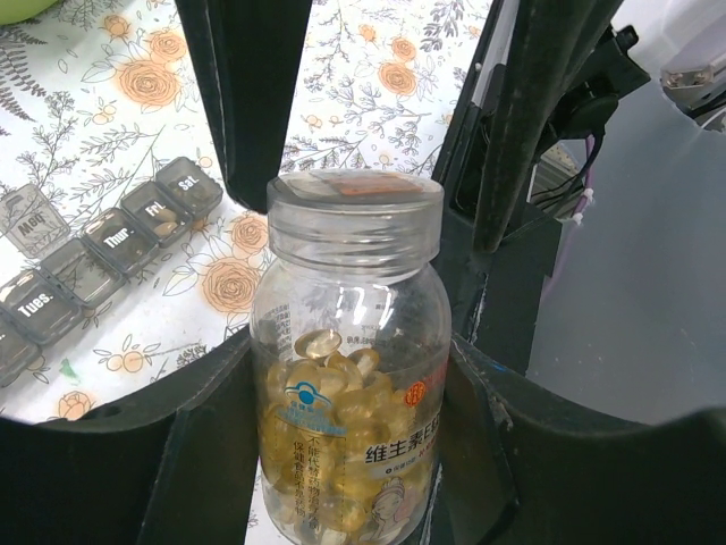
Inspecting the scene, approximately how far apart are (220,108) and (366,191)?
0.033 m

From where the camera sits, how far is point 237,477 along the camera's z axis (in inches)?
4.11

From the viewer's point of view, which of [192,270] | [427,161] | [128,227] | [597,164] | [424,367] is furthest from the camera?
[597,164]

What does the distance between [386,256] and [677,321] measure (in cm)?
48.2

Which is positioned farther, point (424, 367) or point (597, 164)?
point (597, 164)

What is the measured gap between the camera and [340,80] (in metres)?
0.399

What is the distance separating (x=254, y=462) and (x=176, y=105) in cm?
30.1

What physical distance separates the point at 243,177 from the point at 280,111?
20 mm

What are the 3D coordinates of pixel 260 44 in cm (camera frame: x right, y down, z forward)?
(-1.9, -4.6, 8.8)

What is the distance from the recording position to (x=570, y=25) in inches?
2.47

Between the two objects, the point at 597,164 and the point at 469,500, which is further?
the point at 597,164

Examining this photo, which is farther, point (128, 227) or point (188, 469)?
point (128, 227)

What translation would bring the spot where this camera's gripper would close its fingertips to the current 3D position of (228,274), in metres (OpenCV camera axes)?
(-0.085, -0.020, 0.158)

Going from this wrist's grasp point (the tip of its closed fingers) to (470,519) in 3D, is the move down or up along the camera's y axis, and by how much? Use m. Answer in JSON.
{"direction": "down", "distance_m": 0.032}

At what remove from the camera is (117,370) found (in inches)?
10.46

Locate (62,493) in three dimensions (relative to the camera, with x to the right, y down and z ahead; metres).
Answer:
(-0.032, 0.024, 0.048)

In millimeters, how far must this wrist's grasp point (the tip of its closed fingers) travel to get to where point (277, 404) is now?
51

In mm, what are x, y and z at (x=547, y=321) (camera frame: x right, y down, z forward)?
(170, 40, 389)

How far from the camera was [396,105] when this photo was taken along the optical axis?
411 mm

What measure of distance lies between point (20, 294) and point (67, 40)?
0.668 feet

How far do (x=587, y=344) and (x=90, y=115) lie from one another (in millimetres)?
441

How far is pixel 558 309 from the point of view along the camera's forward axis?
1.305 ft

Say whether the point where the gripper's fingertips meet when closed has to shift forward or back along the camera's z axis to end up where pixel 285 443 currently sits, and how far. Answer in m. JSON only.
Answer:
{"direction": "back", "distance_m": 0.045}

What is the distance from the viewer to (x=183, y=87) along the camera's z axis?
1.127 feet

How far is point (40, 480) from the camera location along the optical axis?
0.045 m

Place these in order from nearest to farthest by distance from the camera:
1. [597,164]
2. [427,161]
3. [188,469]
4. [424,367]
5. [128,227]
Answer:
1. [188,469]
2. [424,367]
3. [128,227]
4. [427,161]
5. [597,164]

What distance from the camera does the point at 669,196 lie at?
1.668ft
